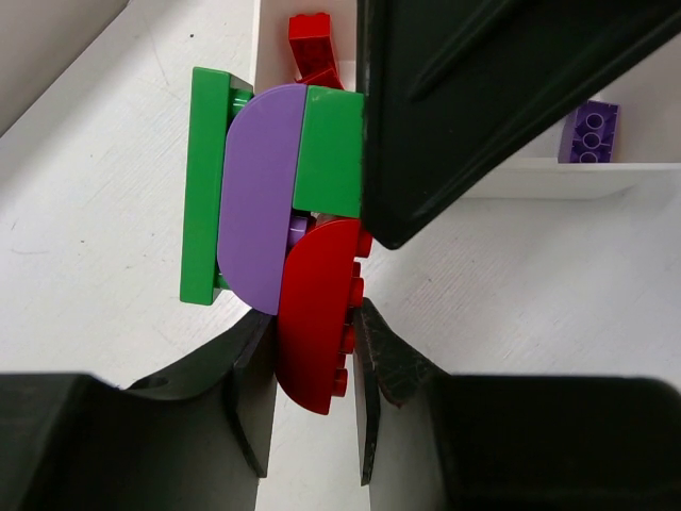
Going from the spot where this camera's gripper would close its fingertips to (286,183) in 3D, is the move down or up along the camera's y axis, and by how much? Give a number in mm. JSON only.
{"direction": "up", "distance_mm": 37}

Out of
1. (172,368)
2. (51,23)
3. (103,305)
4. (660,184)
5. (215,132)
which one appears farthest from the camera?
(51,23)

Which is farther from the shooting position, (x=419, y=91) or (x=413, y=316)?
(x=413, y=316)

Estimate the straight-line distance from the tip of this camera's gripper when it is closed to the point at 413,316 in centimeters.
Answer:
20.6

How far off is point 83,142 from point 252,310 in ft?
1.230

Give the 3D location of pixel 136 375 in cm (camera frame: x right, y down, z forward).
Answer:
(-17.1, 10.1, 36.3)

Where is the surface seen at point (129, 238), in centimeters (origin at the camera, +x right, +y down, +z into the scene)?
(-18.7, -1.9, 38.2)

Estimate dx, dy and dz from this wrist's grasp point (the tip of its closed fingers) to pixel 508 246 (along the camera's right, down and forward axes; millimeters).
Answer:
(148, -27, 189)

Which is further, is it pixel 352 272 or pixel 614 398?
pixel 352 272

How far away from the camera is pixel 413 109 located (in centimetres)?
9.0

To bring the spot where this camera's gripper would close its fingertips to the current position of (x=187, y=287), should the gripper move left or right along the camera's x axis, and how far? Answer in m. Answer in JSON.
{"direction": "left", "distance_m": 0.037}

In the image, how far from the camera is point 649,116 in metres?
0.290

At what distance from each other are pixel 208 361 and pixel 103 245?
0.353 m

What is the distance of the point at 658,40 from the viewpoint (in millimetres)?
72

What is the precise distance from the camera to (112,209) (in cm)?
38.9

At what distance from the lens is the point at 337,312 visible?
12.2cm

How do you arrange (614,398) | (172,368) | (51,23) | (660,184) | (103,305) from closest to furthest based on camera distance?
1. (614,398)
2. (172,368)
3. (660,184)
4. (103,305)
5. (51,23)

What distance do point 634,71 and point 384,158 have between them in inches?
12.88

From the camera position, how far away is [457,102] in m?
0.088

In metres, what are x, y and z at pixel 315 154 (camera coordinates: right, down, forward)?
(-0.004, -0.027, 0.109)

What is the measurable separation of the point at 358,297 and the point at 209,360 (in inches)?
1.97

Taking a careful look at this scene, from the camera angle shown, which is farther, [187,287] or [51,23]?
[51,23]

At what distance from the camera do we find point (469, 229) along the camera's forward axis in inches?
13.56

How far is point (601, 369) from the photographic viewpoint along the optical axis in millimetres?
317

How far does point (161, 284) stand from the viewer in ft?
1.220

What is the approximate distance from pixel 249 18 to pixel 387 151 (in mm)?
381
